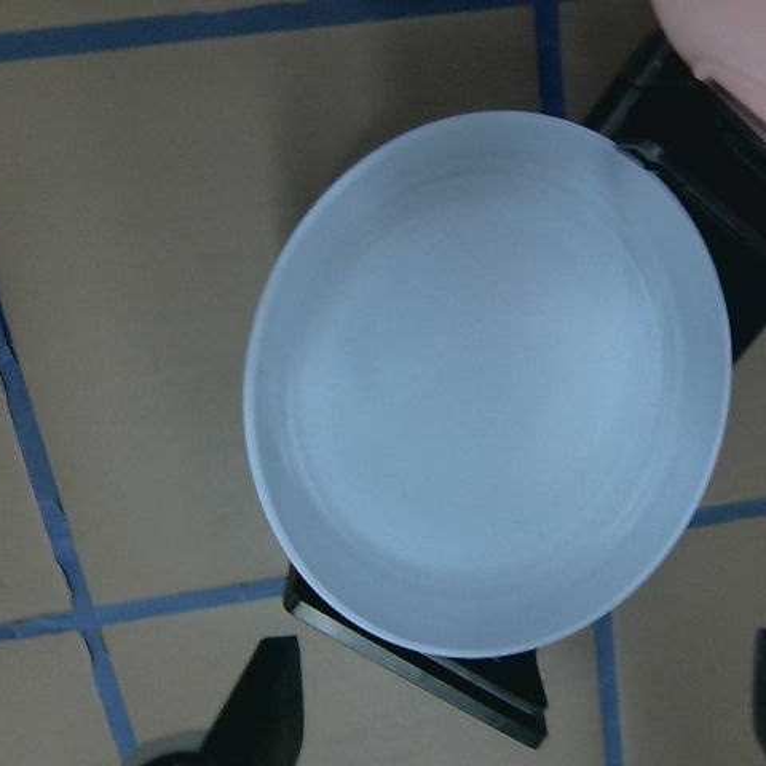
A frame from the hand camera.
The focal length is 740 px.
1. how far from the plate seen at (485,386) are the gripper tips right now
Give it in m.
0.163m
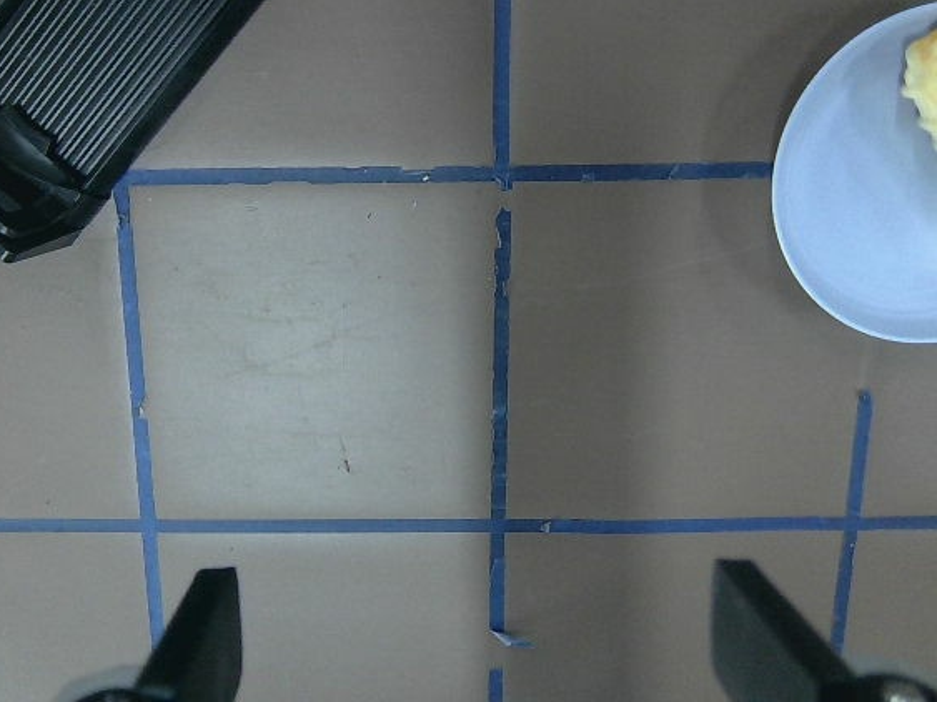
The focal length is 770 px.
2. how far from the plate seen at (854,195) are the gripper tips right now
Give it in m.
0.431m
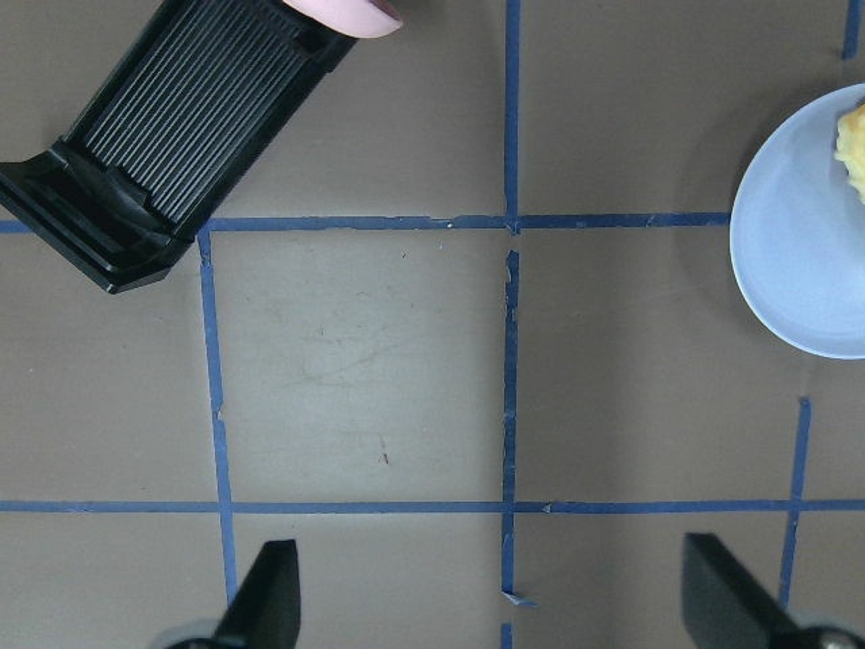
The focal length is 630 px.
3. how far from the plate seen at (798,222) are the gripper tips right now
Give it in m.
0.433m
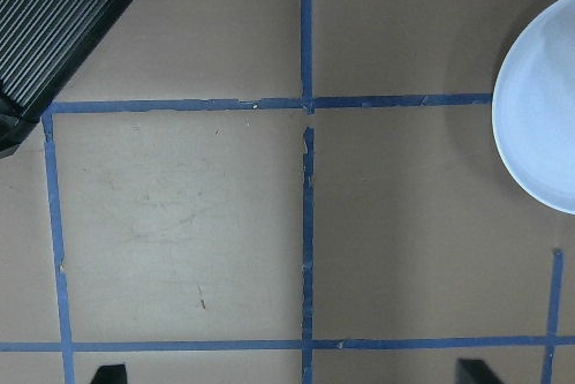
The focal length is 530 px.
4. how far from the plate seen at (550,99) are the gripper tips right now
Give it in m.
0.435m
